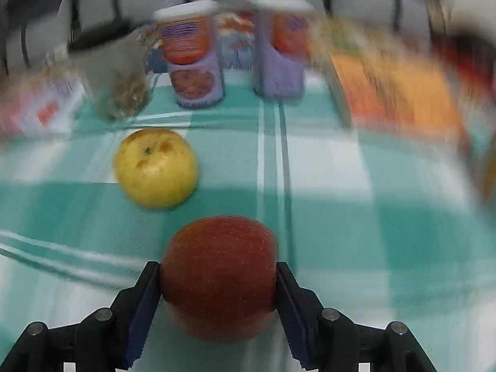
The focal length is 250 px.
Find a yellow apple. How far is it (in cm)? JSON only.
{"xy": [156, 172], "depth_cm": 16.5}
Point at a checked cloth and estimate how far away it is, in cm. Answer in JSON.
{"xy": [370, 249], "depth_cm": 15.1}
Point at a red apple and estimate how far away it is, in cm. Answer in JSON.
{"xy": [219, 281], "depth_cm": 9.5}
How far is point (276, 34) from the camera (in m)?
0.192
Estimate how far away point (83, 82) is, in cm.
25.4
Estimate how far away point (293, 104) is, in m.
0.249
